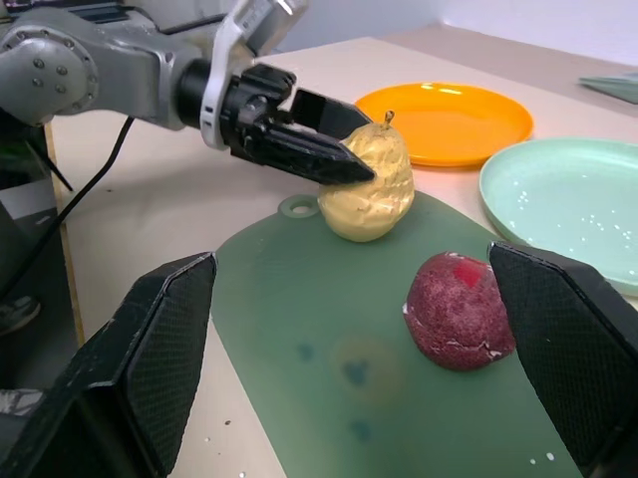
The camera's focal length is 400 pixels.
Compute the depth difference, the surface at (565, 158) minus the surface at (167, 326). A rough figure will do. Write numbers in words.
thirty centimetres
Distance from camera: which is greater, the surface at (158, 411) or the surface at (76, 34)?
the surface at (76, 34)
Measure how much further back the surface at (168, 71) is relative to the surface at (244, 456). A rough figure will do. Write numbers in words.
seven centimetres
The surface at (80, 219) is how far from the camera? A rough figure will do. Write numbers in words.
thirty-five centimetres
